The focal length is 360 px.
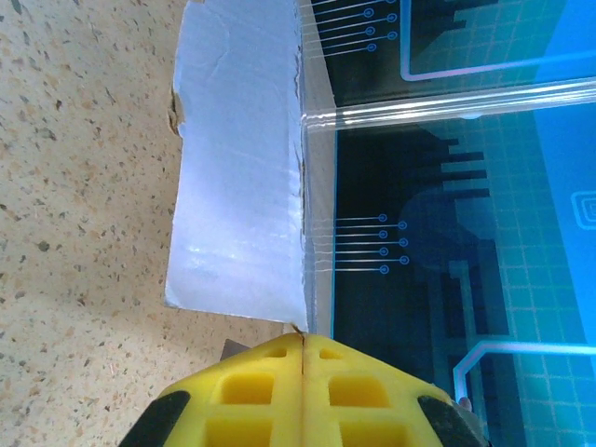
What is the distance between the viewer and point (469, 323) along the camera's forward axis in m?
0.64

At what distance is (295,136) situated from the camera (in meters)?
0.10

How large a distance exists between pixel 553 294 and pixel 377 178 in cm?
38.9

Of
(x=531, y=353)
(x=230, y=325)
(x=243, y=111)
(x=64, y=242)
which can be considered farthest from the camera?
(x=531, y=353)

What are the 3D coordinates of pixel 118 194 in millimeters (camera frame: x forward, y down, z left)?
(148, -12, 74)

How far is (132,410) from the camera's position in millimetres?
150

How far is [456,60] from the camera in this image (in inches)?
28.04

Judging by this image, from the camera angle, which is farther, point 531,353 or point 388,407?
point 531,353

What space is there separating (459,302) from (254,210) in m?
0.66

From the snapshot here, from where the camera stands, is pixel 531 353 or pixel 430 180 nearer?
pixel 531 353

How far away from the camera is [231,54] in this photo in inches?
4.01

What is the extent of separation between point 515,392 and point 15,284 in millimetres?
692

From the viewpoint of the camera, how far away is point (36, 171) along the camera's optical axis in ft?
0.37

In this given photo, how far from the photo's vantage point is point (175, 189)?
0.19 m

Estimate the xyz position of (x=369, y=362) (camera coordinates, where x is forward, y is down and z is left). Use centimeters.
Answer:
(7.4, 2.9, -1.5)

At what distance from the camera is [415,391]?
0.06 m

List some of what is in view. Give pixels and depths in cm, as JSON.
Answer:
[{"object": "box", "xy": [242, 186], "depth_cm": 9.2}]

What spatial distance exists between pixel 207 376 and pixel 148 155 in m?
0.13
